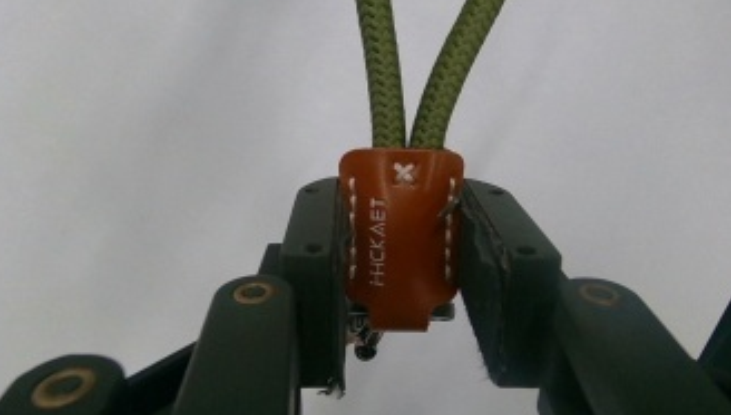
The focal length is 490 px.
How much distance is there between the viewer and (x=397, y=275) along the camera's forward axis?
0.10 meters

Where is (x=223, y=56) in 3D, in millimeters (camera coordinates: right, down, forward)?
(-66, -70, 228)

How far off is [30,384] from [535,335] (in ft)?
0.24

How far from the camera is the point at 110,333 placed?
0.695ft

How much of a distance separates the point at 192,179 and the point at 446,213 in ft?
0.51

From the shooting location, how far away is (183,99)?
8.83 inches

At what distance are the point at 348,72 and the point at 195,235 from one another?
104mm

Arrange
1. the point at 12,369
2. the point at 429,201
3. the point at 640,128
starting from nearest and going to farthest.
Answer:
the point at 429,201 < the point at 12,369 < the point at 640,128

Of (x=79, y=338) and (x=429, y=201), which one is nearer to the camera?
(x=429, y=201)

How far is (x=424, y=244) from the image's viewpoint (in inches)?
3.79

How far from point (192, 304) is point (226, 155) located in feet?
0.23

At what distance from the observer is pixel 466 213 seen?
0.314 ft

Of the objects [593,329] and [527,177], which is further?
[527,177]

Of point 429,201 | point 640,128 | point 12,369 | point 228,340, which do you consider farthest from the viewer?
point 640,128

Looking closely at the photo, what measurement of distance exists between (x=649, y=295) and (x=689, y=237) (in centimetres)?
3.7

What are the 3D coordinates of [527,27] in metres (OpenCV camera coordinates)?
(0.081, -0.090, 0.244)

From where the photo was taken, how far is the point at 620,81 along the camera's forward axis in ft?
0.81

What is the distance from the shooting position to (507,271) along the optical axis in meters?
0.08

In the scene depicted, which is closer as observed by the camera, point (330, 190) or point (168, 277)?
point (330, 190)

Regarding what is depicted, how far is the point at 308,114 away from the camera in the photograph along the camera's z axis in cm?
22.9

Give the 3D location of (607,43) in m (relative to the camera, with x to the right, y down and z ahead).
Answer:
(0.123, -0.083, 0.248)

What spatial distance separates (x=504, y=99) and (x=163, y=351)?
19.9cm

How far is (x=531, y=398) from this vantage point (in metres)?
0.23
